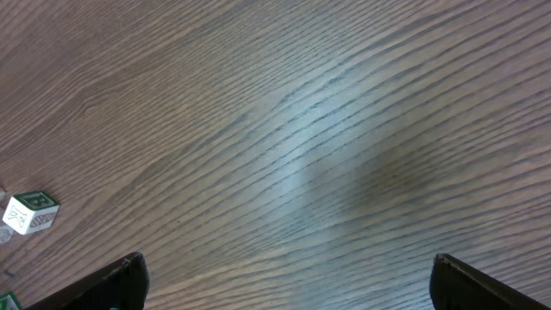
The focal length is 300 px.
From the jaws, how far left or right is the white cube near x=33, y=208? Answer: Left 10 in.
How far is the white cube near x=33, y=208 beyond where the jaws currently end, along the gripper axis? Answer: About 7 in.
